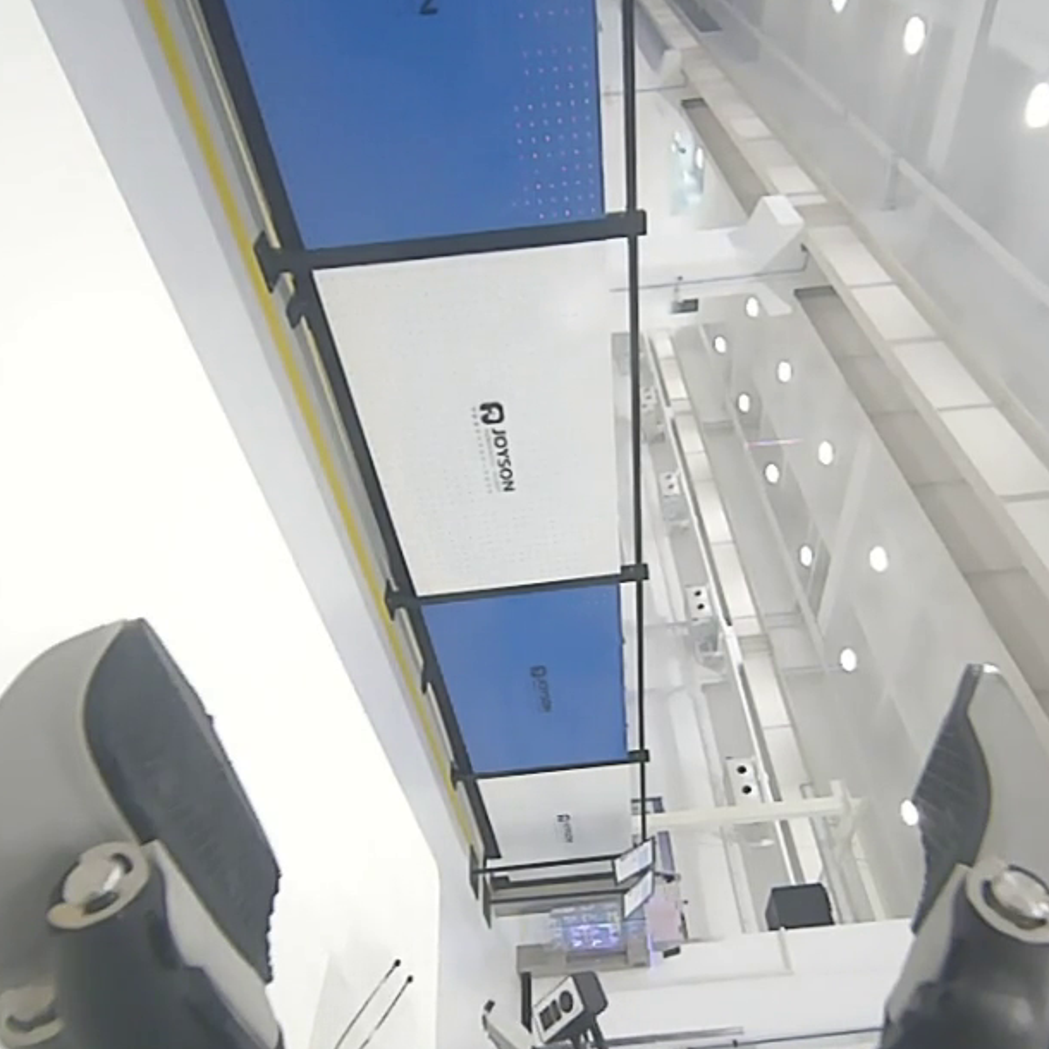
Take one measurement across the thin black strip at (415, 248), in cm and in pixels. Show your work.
Actual span ≈ 101.8 cm
Opposite edges: (277, 265), (646, 222)
Span in pixels = √((646 − 277)² + (265 − 222)²) = 371 px
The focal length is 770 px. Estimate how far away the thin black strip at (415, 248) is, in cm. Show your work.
Distance = focal length × actual span ÷ span in pixels = 770 × 101.8 ÷ 371 = 211.3 cm
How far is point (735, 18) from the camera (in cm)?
748.5
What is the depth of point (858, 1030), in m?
3.58
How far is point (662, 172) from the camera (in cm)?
688.6
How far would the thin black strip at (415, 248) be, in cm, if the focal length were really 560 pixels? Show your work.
Distance = focal length × actual span ÷ span in pixels = 560 × 101.8 ÷ 371 = 153.7 cm
